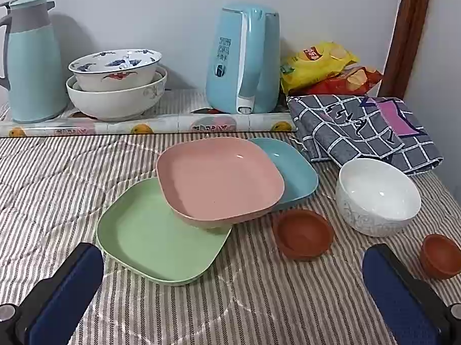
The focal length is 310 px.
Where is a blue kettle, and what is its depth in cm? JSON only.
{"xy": [244, 58], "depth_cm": 47.7}
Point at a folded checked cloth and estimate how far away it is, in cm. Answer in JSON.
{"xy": [366, 129], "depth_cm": 52.8}
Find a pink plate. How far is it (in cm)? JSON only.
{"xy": [219, 180], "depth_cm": 39.1}
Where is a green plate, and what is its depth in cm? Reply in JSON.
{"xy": [158, 239], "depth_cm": 34.7}
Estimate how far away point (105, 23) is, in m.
0.57
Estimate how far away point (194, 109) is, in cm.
61.0
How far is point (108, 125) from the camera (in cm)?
50.0
